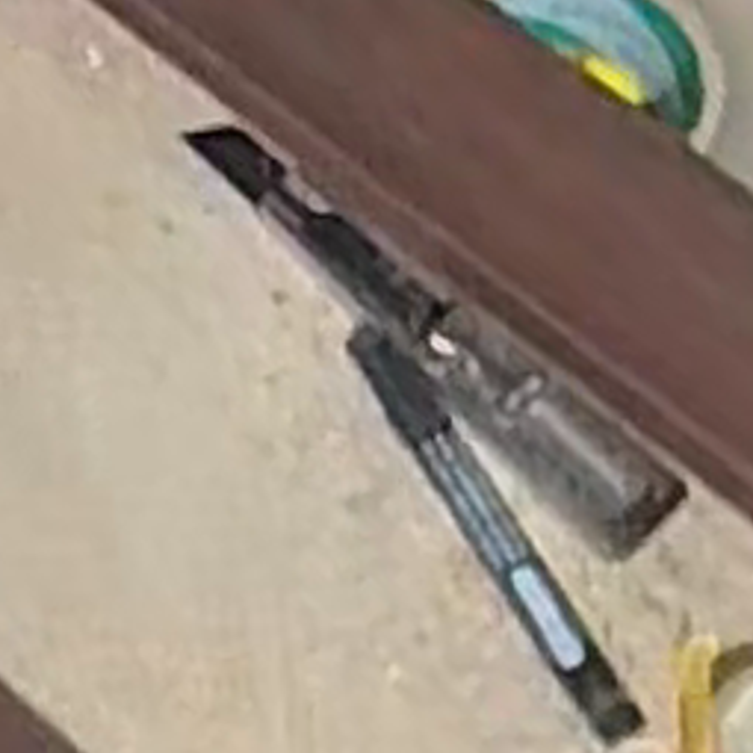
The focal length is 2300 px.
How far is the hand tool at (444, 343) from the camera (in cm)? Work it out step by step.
Opposite edges: (214, 125), (656, 529)
Real size across the view ≈ 17.5 cm
Size in pixels = √((656 − 214)² + (529 − 125)²) = 599 px
Distance from the camera = focal length × real size ÷ size in pixels = 2300 × 17.5 ÷ 599 = 67.2 cm
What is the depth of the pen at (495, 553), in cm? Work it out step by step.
Opposite edges: (363, 325), (624, 740)
Real size across the view ≈ 13.5 cm
Size in pixels = √((624 − 363)² + (740 − 325)²) = 490 px
Distance from the camera = focal length × real size ÷ size in pixels = 2300 × 13.5 ÷ 490 = 63.4 cm
